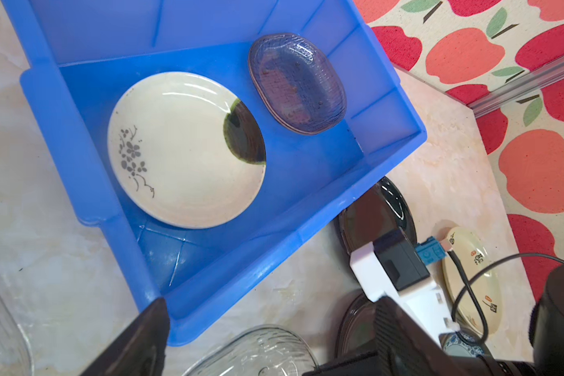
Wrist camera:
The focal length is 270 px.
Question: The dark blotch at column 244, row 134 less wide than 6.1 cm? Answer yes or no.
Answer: Yes

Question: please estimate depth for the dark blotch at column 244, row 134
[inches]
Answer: 12.0 in

